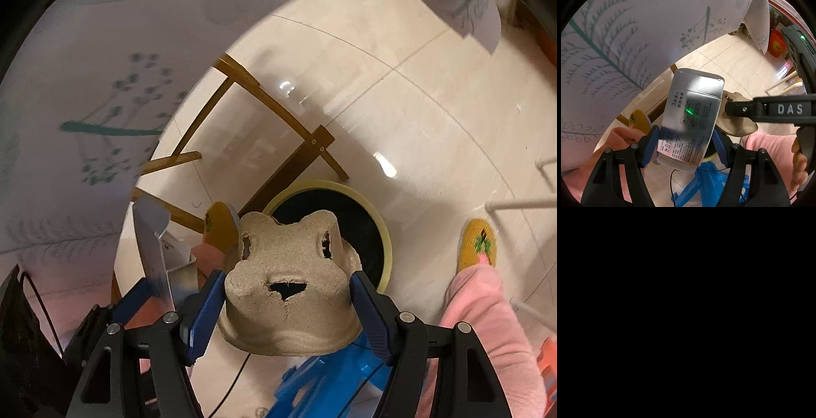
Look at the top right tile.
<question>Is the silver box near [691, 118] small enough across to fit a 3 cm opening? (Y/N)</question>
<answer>N</answer>
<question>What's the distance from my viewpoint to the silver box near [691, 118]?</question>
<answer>95 mm</answer>
